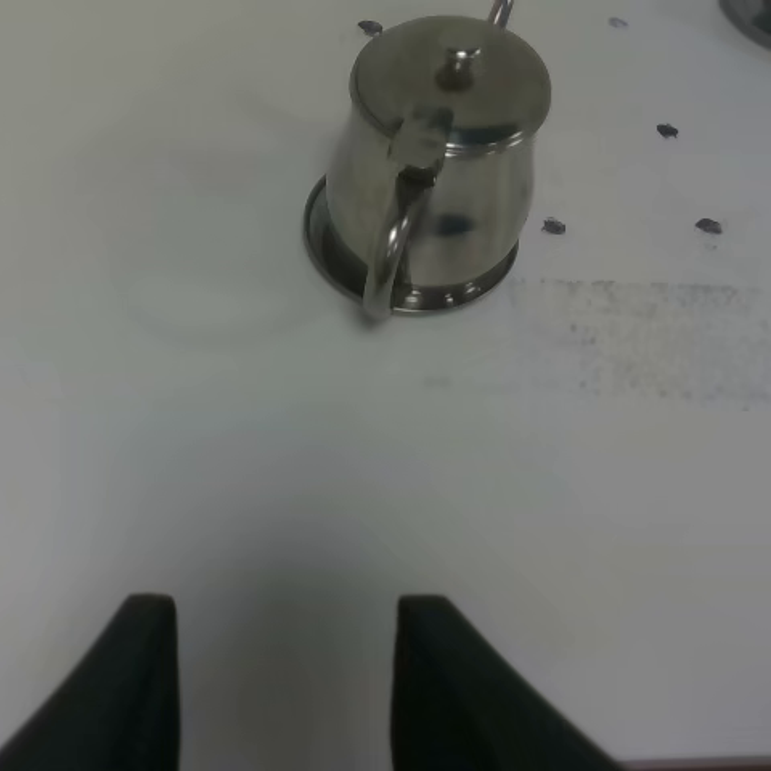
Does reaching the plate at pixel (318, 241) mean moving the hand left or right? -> Right
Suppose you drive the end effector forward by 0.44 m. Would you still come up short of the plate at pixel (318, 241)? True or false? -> False
